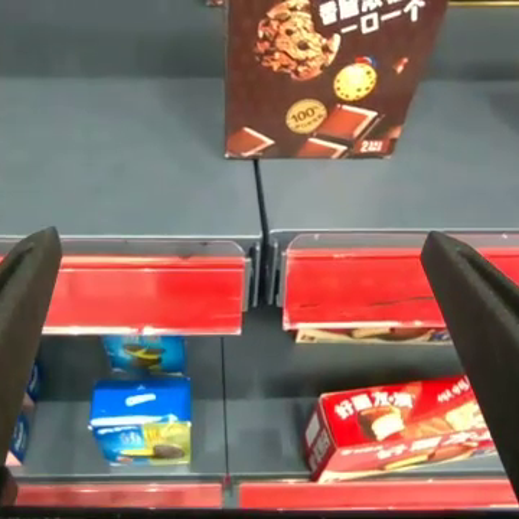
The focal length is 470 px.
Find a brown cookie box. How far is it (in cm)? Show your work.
Pixel: (329, 74)
Endpoints: (225, 79), (420, 79)
Apparent size = 420 - 225 = 195 px
True size ~ 8.8 cm
Distance from the camera = focal length * true size / apparent size = 470 * 8.8 / 195 = 21.2 cm
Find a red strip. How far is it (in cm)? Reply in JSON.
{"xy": [127, 289], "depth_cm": 21.4}
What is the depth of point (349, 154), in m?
0.244
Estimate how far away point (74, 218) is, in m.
0.221
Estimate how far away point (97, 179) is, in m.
0.238
